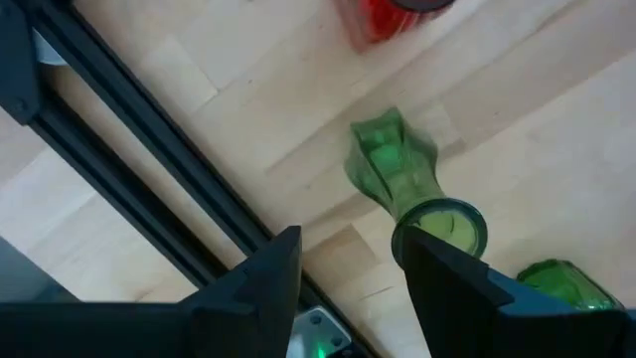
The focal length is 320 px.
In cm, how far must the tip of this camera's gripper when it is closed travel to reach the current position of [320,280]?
19.0

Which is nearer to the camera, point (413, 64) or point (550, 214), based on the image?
point (413, 64)

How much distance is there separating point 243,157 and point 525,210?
227 millimetres

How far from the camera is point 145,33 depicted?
0.707ft

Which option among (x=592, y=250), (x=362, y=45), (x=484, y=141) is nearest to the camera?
(x=362, y=45)

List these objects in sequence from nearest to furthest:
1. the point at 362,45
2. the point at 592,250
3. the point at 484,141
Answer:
1. the point at 362,45
2. the point at 484,141
3. the point at 592,250

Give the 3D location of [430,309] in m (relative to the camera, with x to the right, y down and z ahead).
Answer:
(0.029, 0.033, 0.084)

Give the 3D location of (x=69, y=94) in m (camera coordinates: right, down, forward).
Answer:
(-0.175, -0.061, 0.222)

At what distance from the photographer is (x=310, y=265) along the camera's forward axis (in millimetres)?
281

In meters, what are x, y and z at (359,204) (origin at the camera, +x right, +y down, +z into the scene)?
(0.031, 0.018, 0.258)

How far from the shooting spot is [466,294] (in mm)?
67

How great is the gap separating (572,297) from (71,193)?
39.5 centimetres

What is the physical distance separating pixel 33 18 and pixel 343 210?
23.9 centimetres

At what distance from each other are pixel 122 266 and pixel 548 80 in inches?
14.34

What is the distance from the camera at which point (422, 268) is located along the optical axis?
0.088 m

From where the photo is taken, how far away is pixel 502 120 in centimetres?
23.1

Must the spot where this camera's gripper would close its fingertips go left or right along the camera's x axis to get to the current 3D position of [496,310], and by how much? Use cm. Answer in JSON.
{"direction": "right", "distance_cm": 2.2}

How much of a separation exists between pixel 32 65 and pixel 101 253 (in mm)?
153

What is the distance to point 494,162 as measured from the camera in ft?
0.795

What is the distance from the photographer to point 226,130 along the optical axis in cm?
23.9

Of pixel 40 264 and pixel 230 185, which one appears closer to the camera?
pixel 230 185

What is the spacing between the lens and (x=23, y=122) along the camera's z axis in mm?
215

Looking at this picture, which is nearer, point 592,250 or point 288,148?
point 288,148

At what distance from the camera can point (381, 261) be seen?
0.278m

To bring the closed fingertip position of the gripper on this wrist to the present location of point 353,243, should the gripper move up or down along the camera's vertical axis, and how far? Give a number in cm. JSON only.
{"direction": "down", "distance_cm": 3.2}

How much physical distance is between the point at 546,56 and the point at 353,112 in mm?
134

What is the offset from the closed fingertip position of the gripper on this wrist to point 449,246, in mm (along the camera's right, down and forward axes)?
(25, -2, -22)
